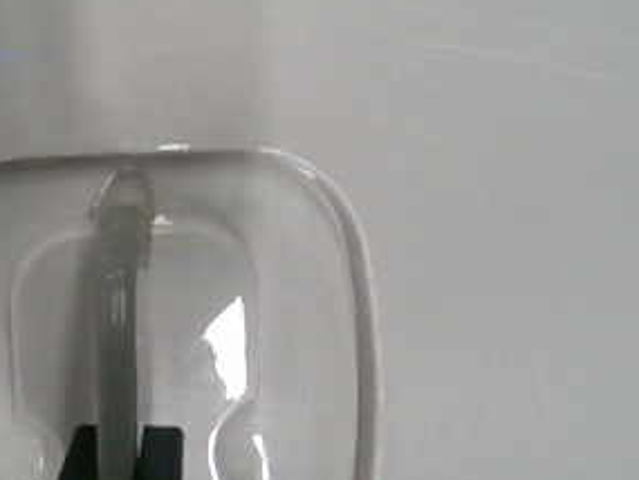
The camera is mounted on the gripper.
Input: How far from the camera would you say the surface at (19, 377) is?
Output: Roughly 172 millimeters from the viewpoint.
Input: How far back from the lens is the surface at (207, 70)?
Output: I'd say 166 millimeters.
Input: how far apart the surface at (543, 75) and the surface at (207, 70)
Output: Roughly 72 millimeters in a straight line.
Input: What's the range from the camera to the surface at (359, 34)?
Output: I'd estimate 174 millimeters.
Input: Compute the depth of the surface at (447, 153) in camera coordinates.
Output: 187 millimeters or so.
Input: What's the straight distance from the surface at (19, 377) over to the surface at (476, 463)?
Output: ~105 millimeters
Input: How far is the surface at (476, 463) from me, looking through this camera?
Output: That's 209 millimeters.
